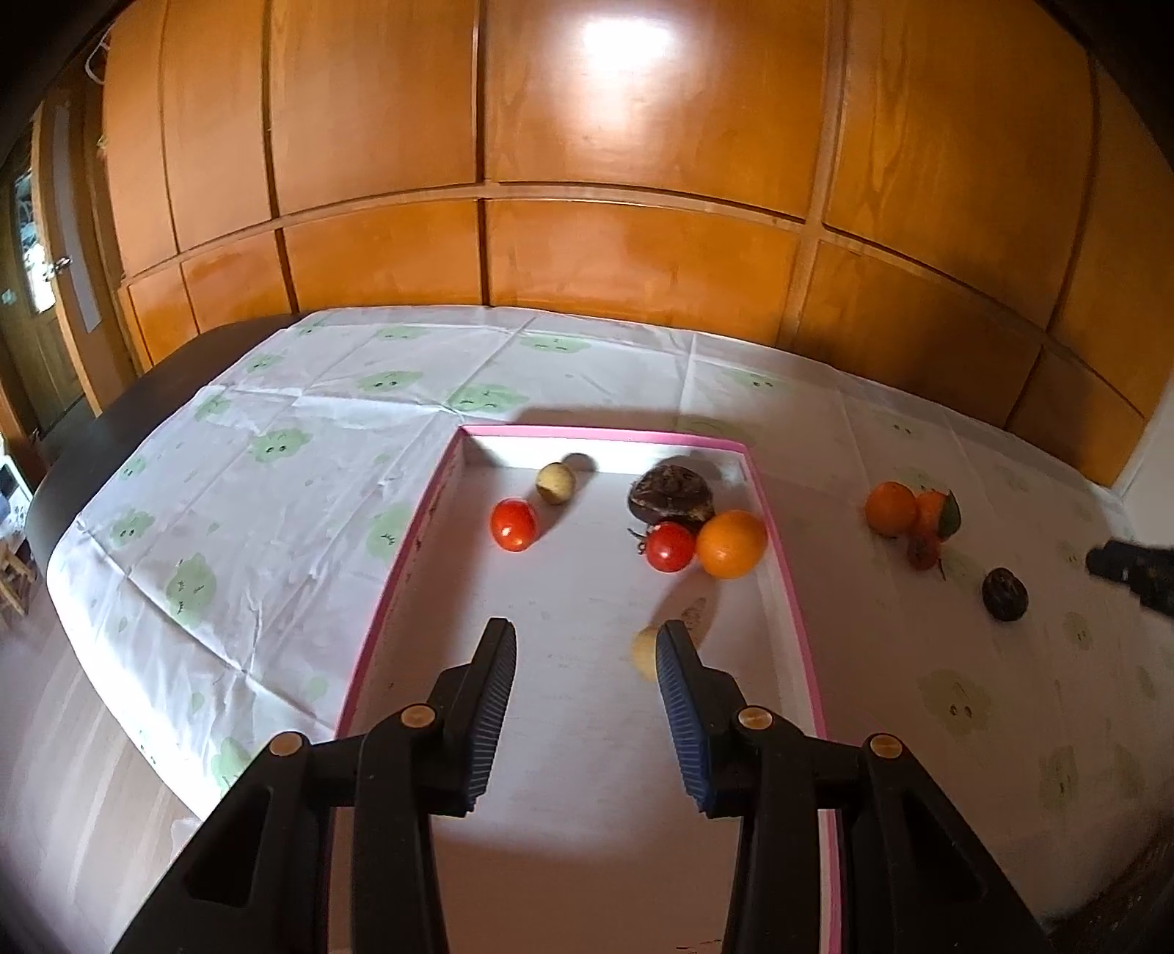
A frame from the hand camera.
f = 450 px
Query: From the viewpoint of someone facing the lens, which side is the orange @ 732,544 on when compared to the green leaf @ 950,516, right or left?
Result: Right.
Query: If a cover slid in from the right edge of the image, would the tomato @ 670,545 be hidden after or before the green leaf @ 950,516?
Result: After.
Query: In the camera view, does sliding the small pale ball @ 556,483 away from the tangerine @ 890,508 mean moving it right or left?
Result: Left.
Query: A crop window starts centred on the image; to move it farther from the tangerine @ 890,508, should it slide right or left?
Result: Left.
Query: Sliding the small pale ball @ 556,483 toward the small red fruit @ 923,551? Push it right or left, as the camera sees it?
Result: Right.
